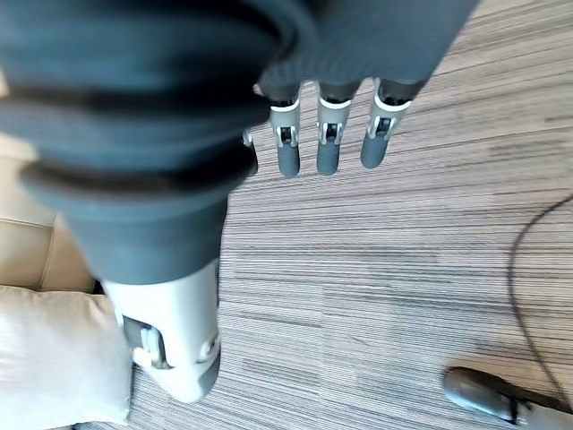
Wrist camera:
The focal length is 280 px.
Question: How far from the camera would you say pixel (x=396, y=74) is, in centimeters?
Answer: 6.6 centimeters

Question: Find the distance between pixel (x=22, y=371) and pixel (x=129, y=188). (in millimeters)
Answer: 919 millimeters

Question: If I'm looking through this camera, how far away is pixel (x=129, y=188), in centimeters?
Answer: 4.9 centimeters

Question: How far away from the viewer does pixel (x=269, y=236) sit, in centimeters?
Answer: 75.5 centimeters

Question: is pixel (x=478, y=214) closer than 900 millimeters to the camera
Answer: Yes

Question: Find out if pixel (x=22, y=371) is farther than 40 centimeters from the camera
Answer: Yes

